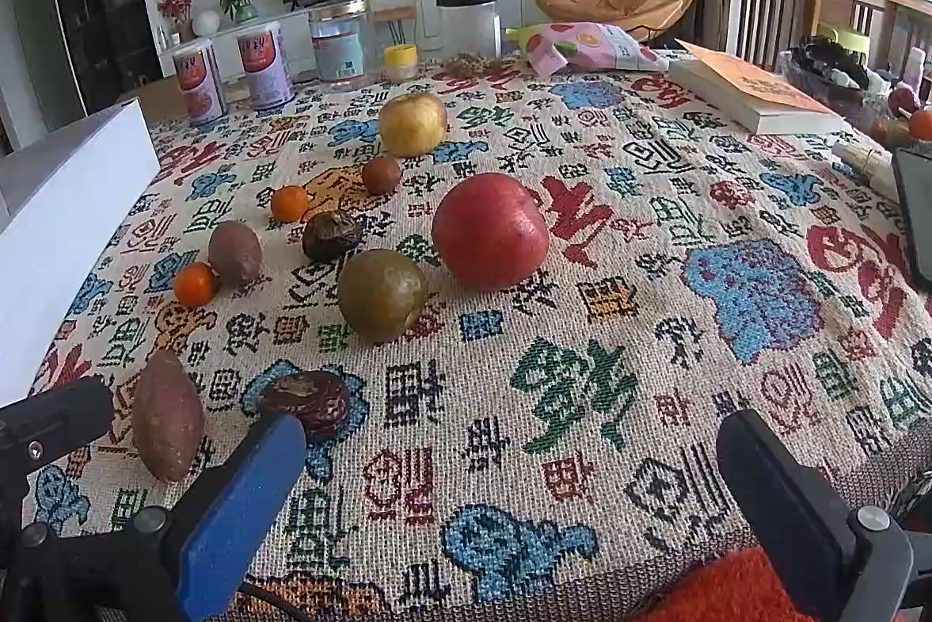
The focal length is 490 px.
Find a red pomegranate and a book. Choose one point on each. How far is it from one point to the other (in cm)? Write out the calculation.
Red pomegranate: pixel (489, 230), depth: about 25.5 cm
Book: pixel (766, 104), depth: about 45.2 cm
Offset across the image: about 33.0 cm
Depth offset = 45.2 - 25.5 = 19.7 cm
Total distance = sqrt(offset across the image^2 + depth offset^2) = sqrt(33.0^2 + 19.7^2) = 38.4 cm
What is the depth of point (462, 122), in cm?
49.6
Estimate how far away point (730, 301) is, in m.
0.27
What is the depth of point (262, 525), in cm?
7.9
